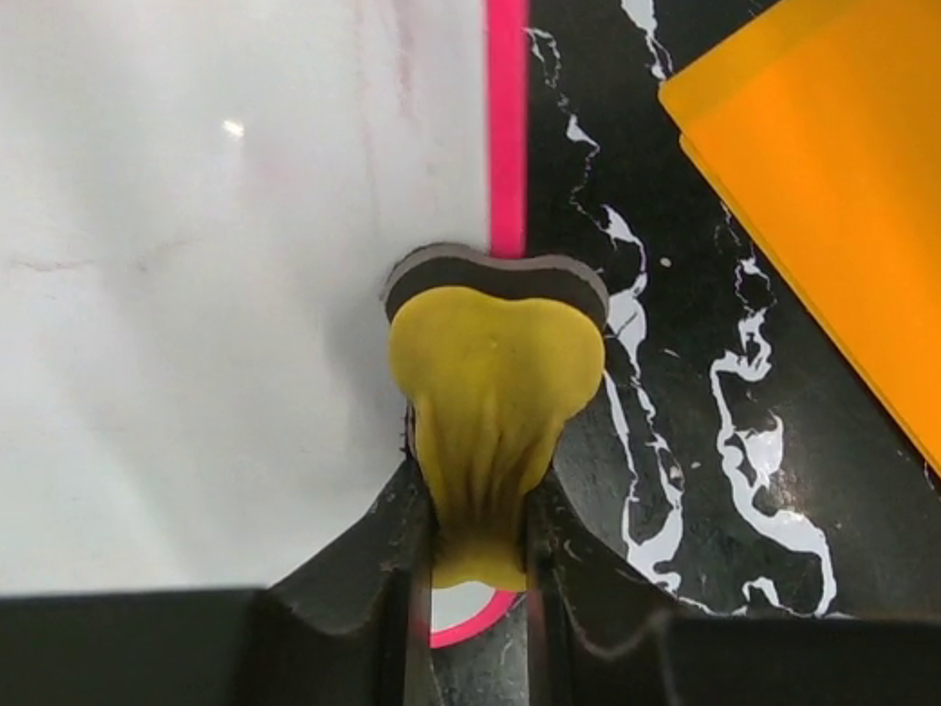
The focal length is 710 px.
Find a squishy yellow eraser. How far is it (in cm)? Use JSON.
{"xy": [495, 371], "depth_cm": 11.4}
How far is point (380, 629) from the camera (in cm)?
7.3
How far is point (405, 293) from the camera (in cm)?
11.4
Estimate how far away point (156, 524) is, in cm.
17.2
